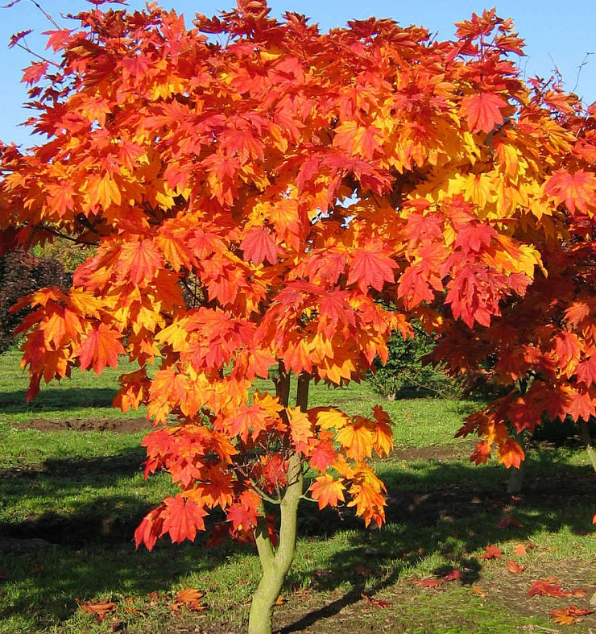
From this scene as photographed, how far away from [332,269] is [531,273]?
87 cm

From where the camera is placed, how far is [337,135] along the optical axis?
3471 millimetres

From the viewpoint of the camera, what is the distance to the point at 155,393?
3696 mm

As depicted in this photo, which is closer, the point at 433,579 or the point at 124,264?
the point at 124,264

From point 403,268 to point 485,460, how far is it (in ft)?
5.99

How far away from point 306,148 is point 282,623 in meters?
3.05

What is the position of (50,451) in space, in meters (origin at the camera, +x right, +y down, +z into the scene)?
(-3.16, 1.72, 10.29)

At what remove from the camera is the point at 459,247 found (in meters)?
3.29

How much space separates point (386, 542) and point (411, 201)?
435cm

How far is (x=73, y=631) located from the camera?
4.71 metres

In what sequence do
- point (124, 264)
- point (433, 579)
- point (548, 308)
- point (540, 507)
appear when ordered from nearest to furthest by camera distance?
point (124, 264) < point (548, 308) < point (433, 579) < point (540, 507)

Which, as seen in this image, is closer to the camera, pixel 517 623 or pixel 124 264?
pixel 124 264

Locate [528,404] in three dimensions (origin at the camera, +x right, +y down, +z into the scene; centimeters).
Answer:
(138, 52, 484)

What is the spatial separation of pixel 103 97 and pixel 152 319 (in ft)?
3.70

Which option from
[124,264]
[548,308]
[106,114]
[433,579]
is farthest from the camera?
[433,579]

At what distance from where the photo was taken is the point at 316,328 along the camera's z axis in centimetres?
348

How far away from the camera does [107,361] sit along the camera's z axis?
336cm

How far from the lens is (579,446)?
40.4 feet

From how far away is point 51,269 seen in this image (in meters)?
20.0

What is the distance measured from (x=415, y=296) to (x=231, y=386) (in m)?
0.94

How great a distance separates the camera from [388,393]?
16.0 metres

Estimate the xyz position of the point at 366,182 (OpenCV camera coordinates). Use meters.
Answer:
(0.28, -0.55, 3.28)

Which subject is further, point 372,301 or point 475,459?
point 475,459
